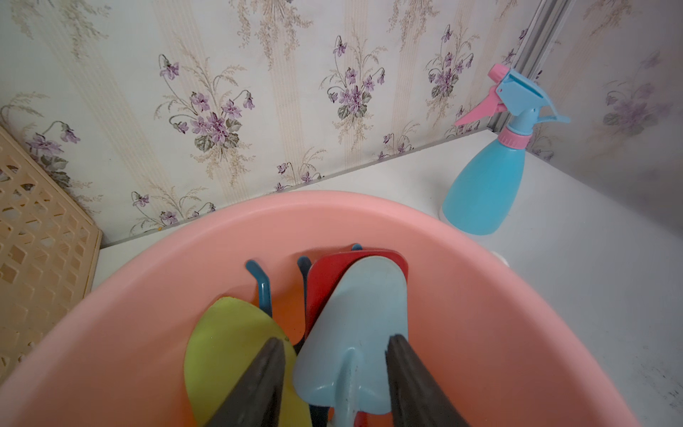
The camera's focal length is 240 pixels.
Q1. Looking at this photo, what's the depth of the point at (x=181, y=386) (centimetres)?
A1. approx. 14 cm

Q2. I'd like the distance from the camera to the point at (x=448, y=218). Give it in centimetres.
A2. approx. 37 cm

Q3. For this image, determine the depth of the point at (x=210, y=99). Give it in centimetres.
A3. approx. 33 cm

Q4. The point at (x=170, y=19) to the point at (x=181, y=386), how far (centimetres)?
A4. approx. 34 cm

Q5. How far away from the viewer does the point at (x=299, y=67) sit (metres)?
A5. approx. 0.36 m

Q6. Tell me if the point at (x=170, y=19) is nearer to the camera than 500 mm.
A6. yes

